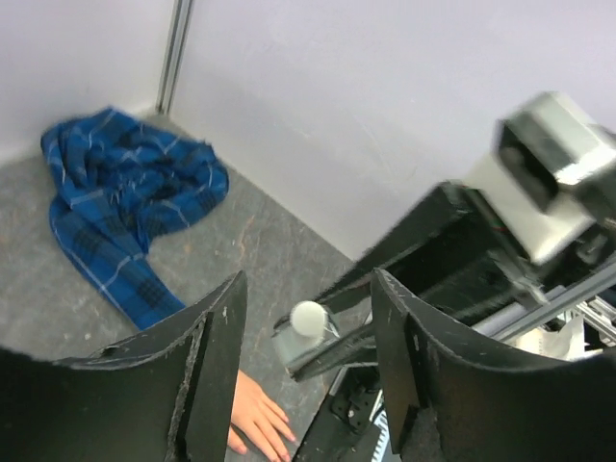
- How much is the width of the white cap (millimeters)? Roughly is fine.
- 16 millimetres
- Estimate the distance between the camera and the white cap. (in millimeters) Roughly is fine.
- 166 millimetres
